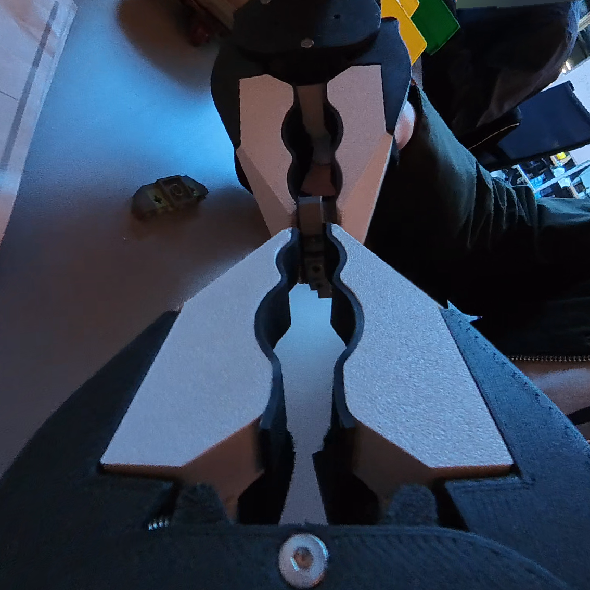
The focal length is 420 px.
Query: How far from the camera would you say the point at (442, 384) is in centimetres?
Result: 7.7 centimetres.
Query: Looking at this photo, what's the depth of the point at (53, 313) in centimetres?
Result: 16.2 centimetres.
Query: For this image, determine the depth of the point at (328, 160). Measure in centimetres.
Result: 22.4 centimetres.
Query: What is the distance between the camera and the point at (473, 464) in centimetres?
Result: 6.5 centimetres.
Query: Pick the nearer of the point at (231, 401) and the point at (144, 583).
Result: The point at (144, 583).
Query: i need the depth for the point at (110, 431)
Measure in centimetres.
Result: 7.3 centimetres.
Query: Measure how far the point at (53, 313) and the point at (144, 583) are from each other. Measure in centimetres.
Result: 13.4 centimetres.
